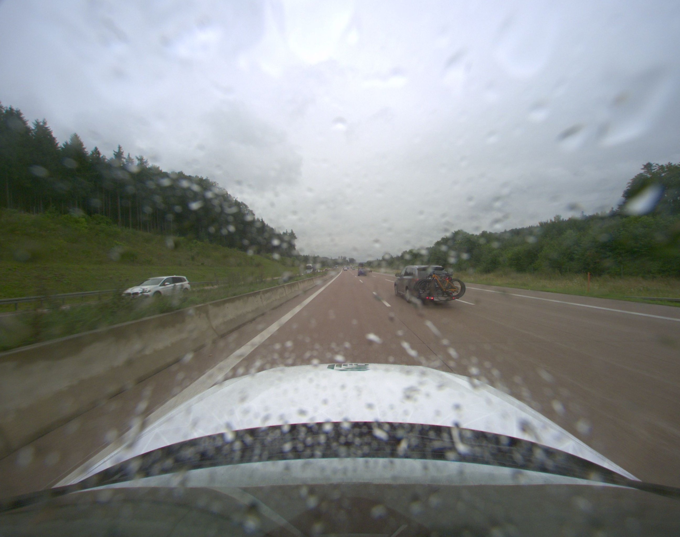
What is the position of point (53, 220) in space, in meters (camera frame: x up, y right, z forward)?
(7.15, -45.27, 39.61)

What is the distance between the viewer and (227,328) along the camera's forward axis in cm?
619

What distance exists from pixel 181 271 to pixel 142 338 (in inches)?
1965

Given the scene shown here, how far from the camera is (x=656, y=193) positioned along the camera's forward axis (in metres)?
51.3

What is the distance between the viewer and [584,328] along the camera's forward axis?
6.07m

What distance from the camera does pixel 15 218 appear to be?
3407 cm

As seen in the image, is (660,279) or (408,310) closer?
(408,310)

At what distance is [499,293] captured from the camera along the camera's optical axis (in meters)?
14.6

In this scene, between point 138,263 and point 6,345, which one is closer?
point 6,345

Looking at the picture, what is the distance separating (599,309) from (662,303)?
136 inches

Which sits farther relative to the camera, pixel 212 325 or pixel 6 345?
pixel 212 325

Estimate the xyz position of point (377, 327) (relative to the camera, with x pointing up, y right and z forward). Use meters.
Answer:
(-1.54, 0.85, 6.52)

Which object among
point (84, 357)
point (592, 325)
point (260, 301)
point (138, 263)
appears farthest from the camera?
point (138, 263)

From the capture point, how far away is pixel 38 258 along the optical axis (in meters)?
27.3

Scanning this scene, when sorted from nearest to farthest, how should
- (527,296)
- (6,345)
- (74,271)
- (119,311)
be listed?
(6,345) < (119,311) < (527,296) < (74,271)

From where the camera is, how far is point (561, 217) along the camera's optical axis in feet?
224

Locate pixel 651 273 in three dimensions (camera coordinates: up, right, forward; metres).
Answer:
(-0.51, 26.39, 21.88)

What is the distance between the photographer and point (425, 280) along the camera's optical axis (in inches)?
350

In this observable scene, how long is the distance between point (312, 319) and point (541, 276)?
33.4 metres

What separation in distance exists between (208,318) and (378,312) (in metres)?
5.26

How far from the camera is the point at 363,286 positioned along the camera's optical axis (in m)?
21.5

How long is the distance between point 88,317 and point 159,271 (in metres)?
45.7

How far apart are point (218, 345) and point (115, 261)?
4324 centimetres
